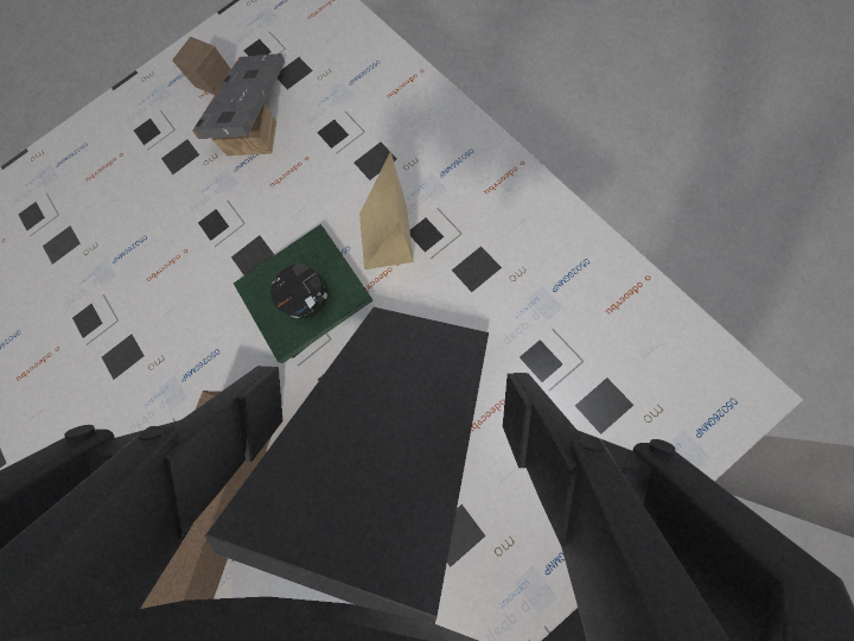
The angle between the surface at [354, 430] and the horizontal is 44°.
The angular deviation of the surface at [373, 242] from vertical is 32°.
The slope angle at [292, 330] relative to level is 0°.
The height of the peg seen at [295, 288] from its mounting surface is 0.6 in.
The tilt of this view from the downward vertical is 14°.
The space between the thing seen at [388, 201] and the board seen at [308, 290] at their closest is 0.3 in.
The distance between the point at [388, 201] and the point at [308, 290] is 3.9 in.
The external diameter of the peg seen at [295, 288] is 1.7 in.
